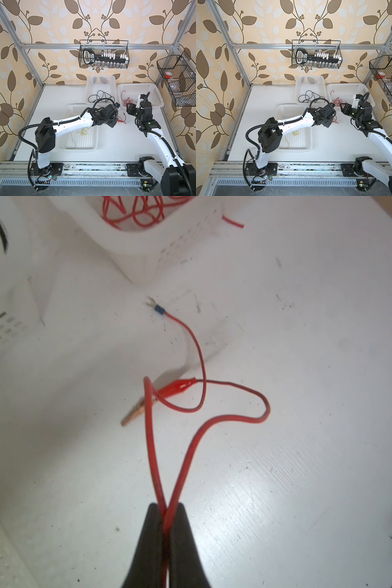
what is distance of the table seen at (x=329, y=399) to the camera -> 26.8 cm.
Please estimate how far the surface at (x=98, y=321) lies from the surface at (x=138, y=412). -> 10.4 cm.
How far does the surface at (x=138, y=412) lie from the point of view of this shot? -> 22.1 cm.
